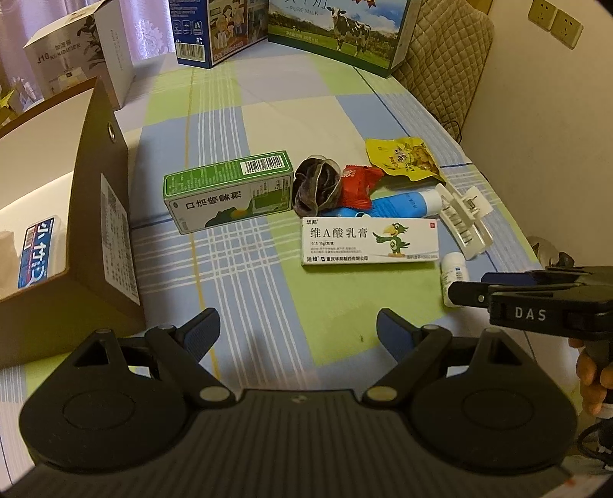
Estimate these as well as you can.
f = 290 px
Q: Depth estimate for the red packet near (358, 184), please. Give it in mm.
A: 265 mm.
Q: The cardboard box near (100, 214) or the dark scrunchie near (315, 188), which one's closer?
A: The cardboard box.
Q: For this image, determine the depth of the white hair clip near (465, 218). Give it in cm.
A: 24.9 cm.
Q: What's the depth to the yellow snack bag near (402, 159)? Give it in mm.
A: 305 mm.
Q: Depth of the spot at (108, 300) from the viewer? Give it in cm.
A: 14.7 cm.
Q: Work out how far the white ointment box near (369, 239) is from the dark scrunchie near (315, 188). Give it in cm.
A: 6.1 cm.
